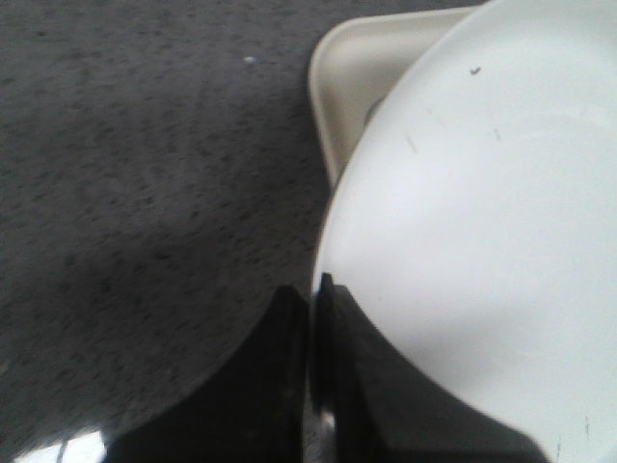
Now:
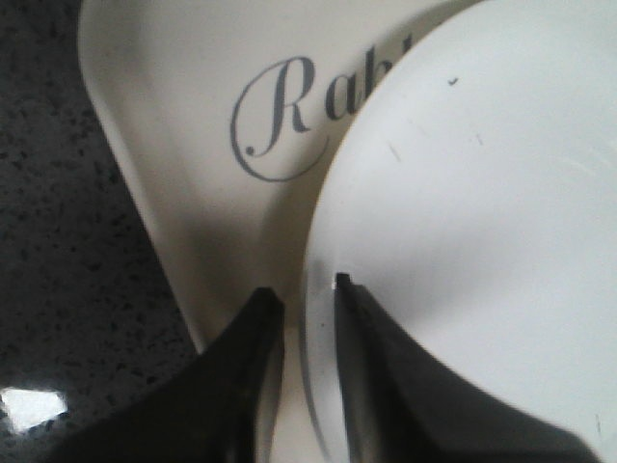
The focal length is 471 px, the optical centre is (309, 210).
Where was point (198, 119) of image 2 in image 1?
[345, 120]
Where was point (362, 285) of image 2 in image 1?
moved
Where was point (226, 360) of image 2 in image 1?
on the gripper
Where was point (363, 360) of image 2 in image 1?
on the gripper
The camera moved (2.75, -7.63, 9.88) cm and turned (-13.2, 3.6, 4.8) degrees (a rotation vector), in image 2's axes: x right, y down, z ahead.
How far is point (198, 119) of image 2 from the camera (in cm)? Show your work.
Same point in image 1: (345, 120)
Lens distortion: small
Corrected for the turn = (345, 120) rotated by (13.2, -3.6, -4.8) degrees = (304, -1)
Disparity in y = -1 - 119 = -120 px
Pixels from centre = -1 - 210 = -211 px
Depth = (focal length * move down - pixels from centre * move ahead) / disparity = (471 * (-7.63) - (-211) * 9.88) / (-120) = (-3593.73 - (-2084.68)) / (-120) = -1509.05 / (-120) = 12.6 cm
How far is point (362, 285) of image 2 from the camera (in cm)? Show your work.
Same point in image 1: it moved, so can't triangulate
Depth ≈ 13.3 cm
